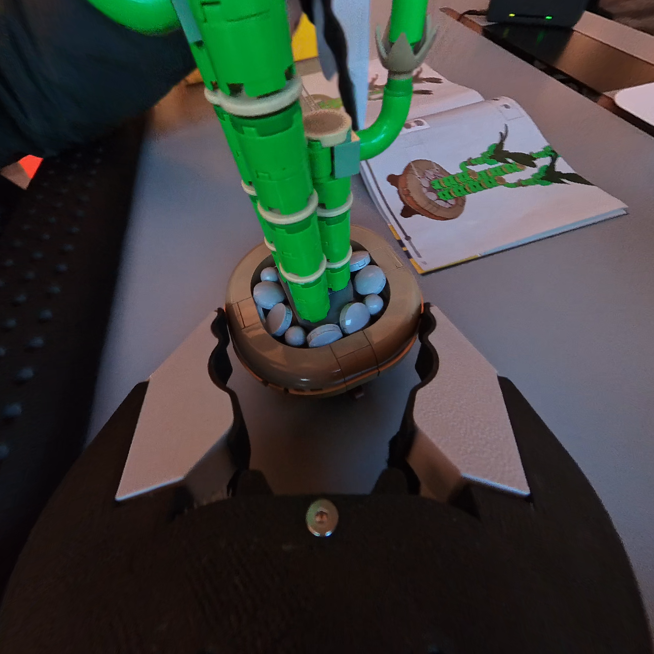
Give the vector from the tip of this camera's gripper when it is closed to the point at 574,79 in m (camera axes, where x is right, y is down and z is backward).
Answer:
(0.297, -0.282, -0.174)

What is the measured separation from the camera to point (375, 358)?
0.388ft

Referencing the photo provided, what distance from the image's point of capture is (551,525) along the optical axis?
5.2 centimetres

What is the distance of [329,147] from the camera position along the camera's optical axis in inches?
3.00

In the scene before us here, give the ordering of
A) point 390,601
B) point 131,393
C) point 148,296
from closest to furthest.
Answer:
point 390,601 < point 131,393 < point 148,296

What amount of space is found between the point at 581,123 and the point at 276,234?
1.247 feet

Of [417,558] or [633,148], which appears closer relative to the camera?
[417,558]

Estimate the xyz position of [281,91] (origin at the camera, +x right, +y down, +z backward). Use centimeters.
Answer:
(-0.9, -4.6, -5.3)

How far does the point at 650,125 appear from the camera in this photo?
0.274 m

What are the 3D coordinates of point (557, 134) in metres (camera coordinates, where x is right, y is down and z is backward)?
(0.228, -0.191, -0.272)

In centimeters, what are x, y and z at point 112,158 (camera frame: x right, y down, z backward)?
(-22.0, -17.4, -28.2)

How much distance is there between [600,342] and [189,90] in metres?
0.556

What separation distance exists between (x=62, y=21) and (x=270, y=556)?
36.9cm

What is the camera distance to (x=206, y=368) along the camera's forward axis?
90 mm

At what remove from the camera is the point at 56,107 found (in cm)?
24.9

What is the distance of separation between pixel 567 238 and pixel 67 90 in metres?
0.432

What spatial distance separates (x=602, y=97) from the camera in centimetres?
30.6

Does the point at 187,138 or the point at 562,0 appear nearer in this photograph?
the point at 187,138

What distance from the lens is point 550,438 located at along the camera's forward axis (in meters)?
0.068

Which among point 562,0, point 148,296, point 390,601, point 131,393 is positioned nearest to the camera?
point 390,601

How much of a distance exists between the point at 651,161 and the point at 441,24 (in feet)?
1.356

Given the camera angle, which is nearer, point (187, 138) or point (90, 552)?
point (90, 552)

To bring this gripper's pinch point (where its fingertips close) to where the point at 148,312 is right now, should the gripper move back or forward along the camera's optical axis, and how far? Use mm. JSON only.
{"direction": "forward", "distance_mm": 50}

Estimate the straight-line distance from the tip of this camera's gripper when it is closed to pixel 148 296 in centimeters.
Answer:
14.8

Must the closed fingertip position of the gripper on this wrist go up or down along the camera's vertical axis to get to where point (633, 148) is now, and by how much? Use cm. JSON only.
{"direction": "up", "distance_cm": 15.1}

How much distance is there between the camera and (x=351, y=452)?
0.481 feet

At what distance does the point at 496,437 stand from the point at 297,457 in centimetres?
10.7
